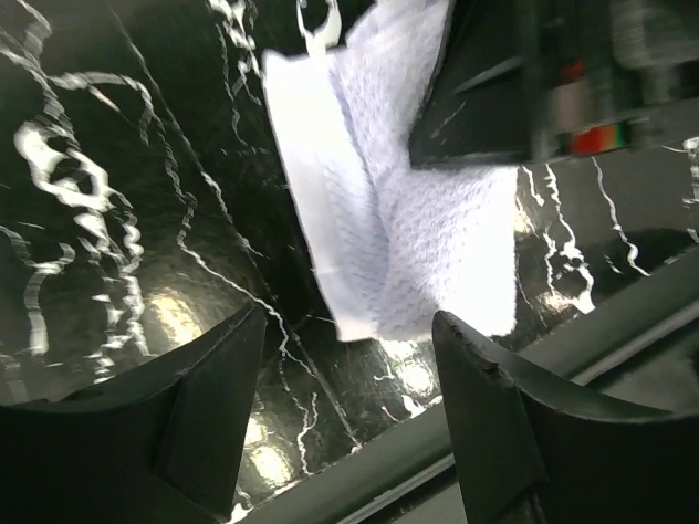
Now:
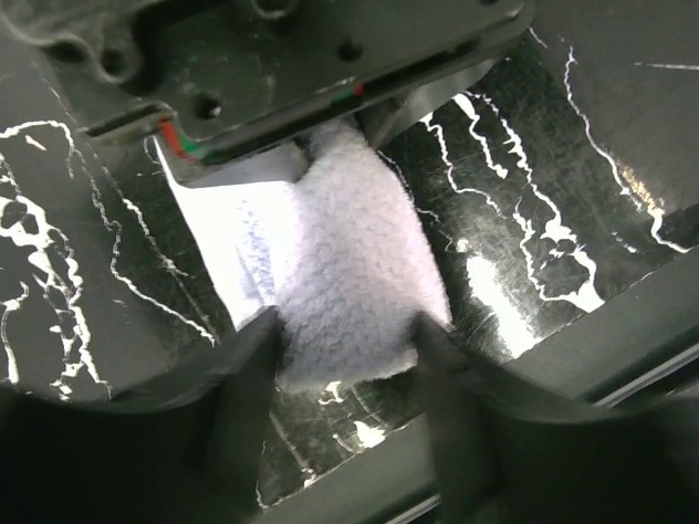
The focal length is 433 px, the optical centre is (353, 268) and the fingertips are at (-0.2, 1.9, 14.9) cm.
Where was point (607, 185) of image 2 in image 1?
[606, 221]
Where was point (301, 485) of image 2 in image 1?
[348, 452]
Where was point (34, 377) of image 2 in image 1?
[66, 348]
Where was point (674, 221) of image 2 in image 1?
[644, 252]
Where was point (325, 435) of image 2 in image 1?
[375, 406]
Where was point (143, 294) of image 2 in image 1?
[212, 270]
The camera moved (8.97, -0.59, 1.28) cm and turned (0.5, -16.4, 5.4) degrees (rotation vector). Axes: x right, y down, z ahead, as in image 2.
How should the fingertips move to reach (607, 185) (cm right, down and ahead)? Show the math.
Match in image 1: (606, 221)
Lens distortion: small
Corrected for the turn = (606, 221) rotated by (-0.5, 16.4, -5.4) degrees = (804, 177)
Shift in x = 804 - 607 = 197 px
Pixels from centre = 804 - 353 = 451 px
Depth = (focal length * move right - pixels from centre * move ahead) / shift = (433 * 8.97 - 451 * 1.28) / 197 = (3884.01 - 577.28) / 197 = 3306.73 / 197 = 16.8 cm
Right of the camera ~ 10.0 cm
Down from the camera ~ -3.3 cm
Offset = (right, down, depth) - fingertips = (10.0, -3.3, 16.8) - (-0.2, 1.9, 14.9) = (10.2, -5.2, 1.9) cm
Between the fingers? no
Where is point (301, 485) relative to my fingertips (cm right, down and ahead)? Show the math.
Match in image 1: (348, 452)
Lens distortion: small
Corrected for the turn = (348, 452) rotated by (-0.5, 16.4, -5.4) degrees = (494, 458)
Shift in x = 494 - 301 = 193 px
Pixels from centre = 494 - 353 = 141 px
Depth = (focal length * move right - pixels from centre * move ahead) / shift = (433 * 8.97 - 141 * 1.28) / 193 = (3884.01 - 180.48) / 193 = 3703.53 / 193 = 19.2 cm
Right of the camera ~ -2.3 cm
Down from the camera ~ 9.8 cm
Offset = (right, down, depth) - fingertips = (-2.3, 9.8, 19.2) - (-0.2, 1.9, 14.9) = (-2.1, 7.9, 4.3) cm
Between the fingers? no
